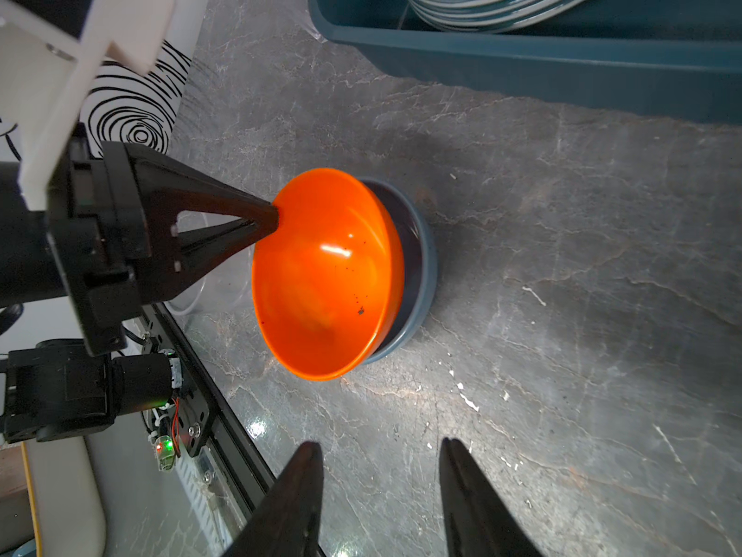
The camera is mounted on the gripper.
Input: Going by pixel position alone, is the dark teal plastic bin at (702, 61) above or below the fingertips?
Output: In the image, the dark teal plastic bin at (702, 61) is above the fingertips.
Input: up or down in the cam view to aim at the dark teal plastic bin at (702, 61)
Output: Up, in the camera frame.
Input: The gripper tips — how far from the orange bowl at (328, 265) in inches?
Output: Around 5.7 in to the orange bowl at (328, 265).
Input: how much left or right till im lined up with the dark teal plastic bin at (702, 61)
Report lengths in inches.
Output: It's 3.9 in right.
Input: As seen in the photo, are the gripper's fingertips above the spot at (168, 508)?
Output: Yes.
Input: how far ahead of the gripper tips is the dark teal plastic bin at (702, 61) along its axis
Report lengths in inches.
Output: 1.9 in or so.
